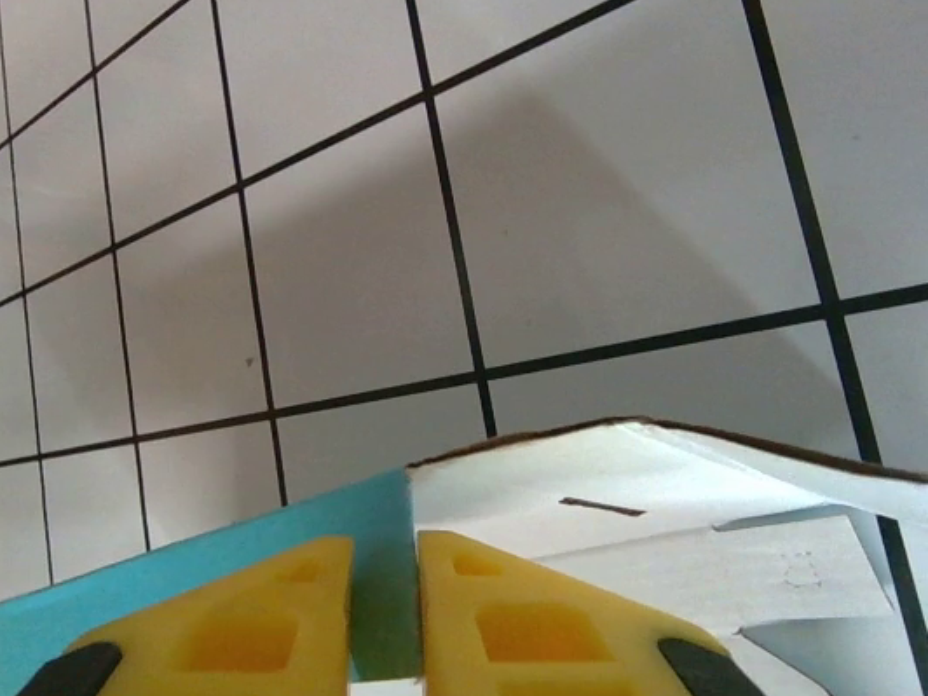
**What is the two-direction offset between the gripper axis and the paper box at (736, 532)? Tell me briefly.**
Move 9.5 cm to the right and 5.9 cm down.

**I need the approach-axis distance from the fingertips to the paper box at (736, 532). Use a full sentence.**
In the gripper's forward direction, the gap from the tips to the paper box at (736, 532) measures 6.9 cm.

